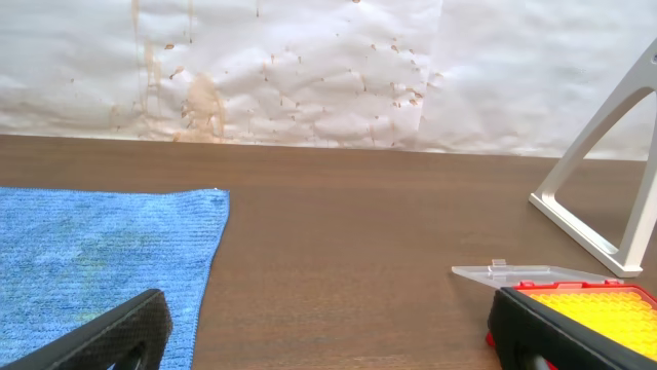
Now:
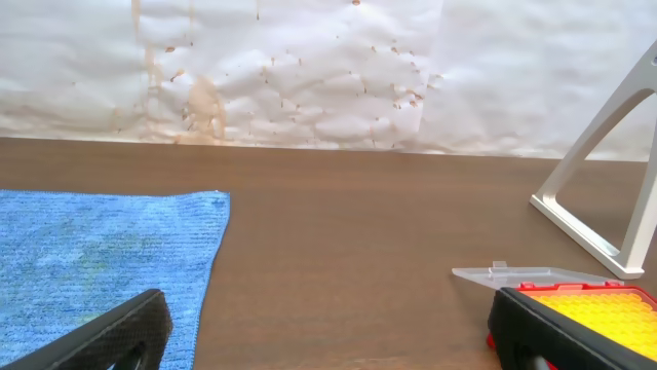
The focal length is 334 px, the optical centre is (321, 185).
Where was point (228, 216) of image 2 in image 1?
[227, 214]
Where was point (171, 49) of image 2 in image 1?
[171, 47]
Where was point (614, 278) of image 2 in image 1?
[613, 276]
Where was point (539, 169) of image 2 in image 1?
[538, 167]
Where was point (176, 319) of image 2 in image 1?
[175, 317]
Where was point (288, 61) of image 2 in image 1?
[288, 59]
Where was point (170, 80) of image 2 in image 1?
[170, 78]
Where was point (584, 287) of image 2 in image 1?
[584, 285]
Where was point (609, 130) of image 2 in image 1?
[609, 128]
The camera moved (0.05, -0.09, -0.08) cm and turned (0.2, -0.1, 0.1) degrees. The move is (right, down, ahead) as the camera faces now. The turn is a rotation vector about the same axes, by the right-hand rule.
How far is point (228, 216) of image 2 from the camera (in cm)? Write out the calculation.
Match in image 1: (227, 214)
Lens distortion: small
With the camera's turn undone = (227, 214) rotated by (-0.2, 0.1, -0.1) degrees = (228, 215)
Shift in y = 215 - 216 = -1 px, too small to triangulate
Depth by eye ≈ 41.6 cm
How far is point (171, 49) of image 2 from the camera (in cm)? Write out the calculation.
Match in image 1: (171, 47)
Lens distortion: small
With the camera's turn undone = (171, 47) rotated by (-0.2, 0.1, -0.1) degrees = (172, 49)
Shift in x = 172 - 171 = 1 px, too small to triangulate
Depth by eye ≈ 53.2 cm
